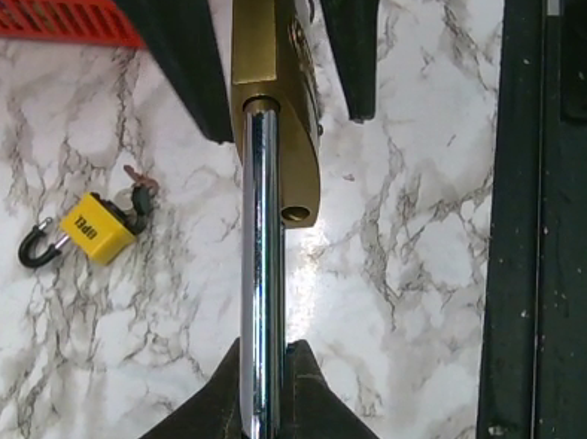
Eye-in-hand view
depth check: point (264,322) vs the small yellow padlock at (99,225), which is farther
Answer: small yellow padlock at (99,225)
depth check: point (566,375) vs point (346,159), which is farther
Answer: point (346,159)
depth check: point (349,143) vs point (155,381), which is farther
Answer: point (349,143)
